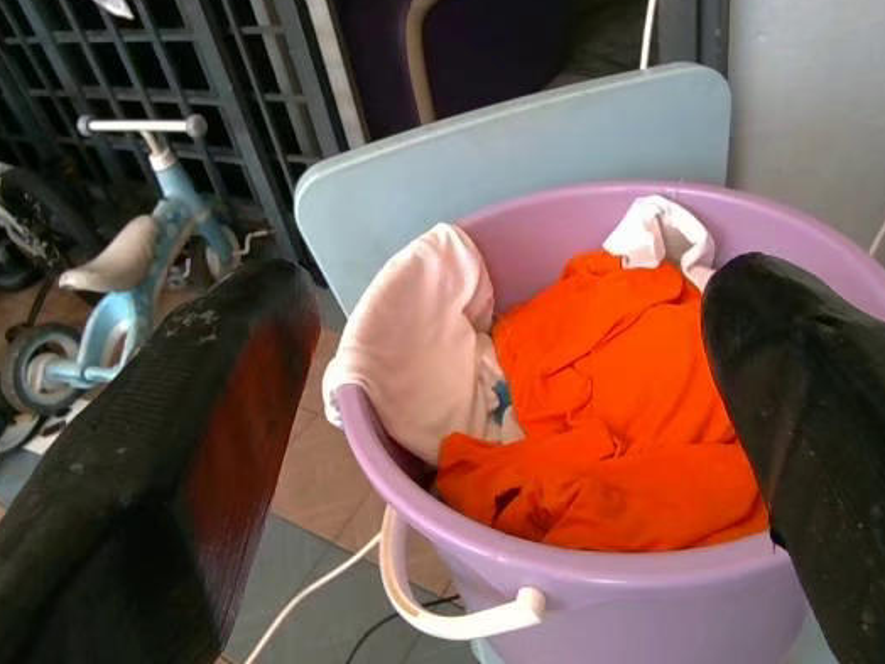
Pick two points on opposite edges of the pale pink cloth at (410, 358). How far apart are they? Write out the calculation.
True span ≈ 14.6 cm
Endpoints: (393, 256), (428, 461)
Span in the image = √((428 - 393)² + (461 - 256)²) = 208 px
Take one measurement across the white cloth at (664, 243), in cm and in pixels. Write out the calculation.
True span ≈ 5.1 cm
Endpoints: (653, 267), (682, 208)
Span in the image = √((682 - 653)² + (267 - 208)²) = 66 px
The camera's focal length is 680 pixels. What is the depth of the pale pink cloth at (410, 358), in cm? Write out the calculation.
Depth = focal length × true span / span in the image = 680 × 14.6 / 208 = 47.7 cm
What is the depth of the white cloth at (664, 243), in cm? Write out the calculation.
Depth = focal length × true span / span in the image = 680 × 5.1 / 66 = 52.5 cm
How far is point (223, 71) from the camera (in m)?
1.325
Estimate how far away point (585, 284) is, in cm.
54.5
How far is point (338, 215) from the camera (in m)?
0.553
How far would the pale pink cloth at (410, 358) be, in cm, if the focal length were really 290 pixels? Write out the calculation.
Depth = focal length × true span / span in the image = 290 × 14.6 / 208 = 20.4 cm
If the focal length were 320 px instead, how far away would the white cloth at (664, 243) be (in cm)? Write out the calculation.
Depth = focal length × true span / span in the image = 320 × 5.1 / 66 = 24.7 cm
